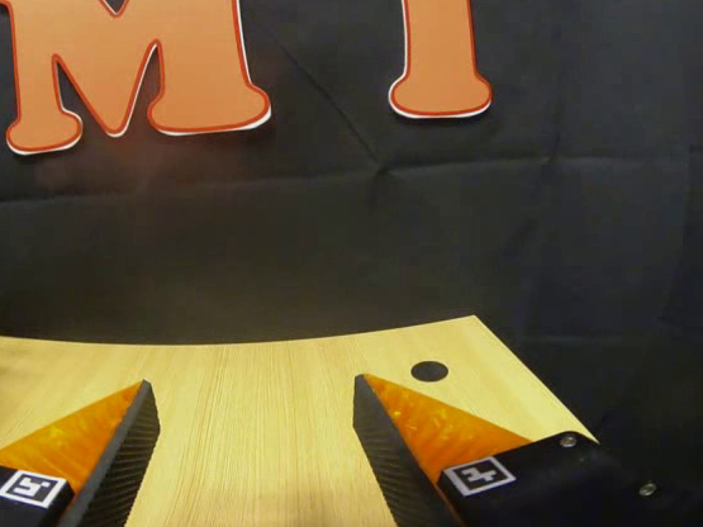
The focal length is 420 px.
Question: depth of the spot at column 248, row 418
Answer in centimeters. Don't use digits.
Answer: forty-six centimetres

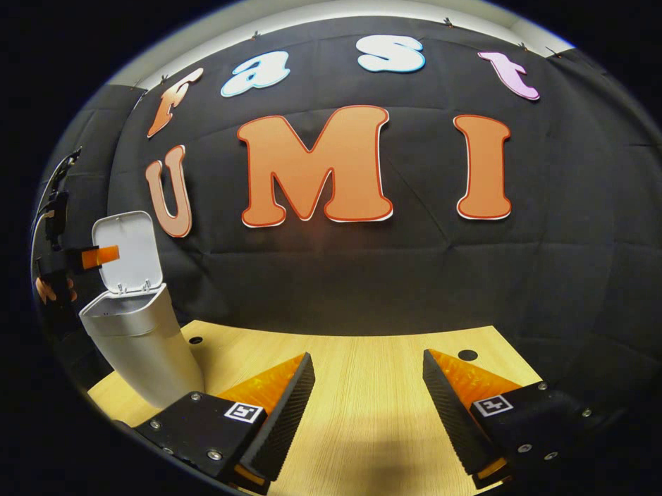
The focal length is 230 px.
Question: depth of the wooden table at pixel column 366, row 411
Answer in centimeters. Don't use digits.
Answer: thirty-two centimetres

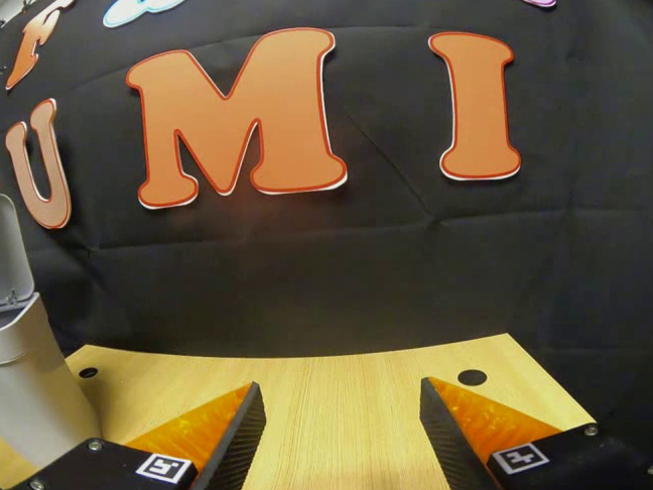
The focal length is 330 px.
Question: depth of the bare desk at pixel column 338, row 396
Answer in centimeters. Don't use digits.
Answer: forty-nine centimetres

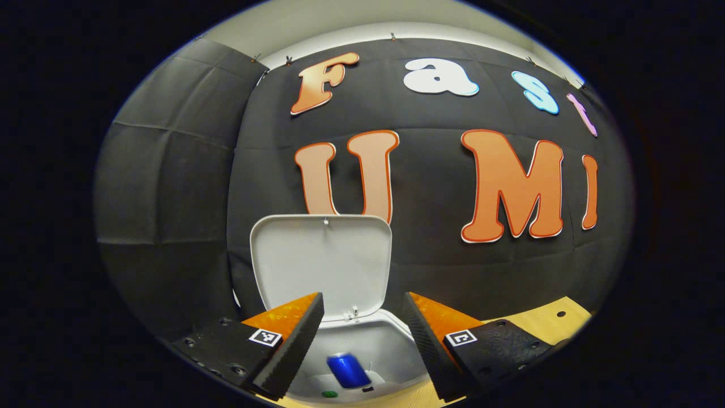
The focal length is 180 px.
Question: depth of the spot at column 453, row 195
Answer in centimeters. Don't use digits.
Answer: thirty-nine centimetres

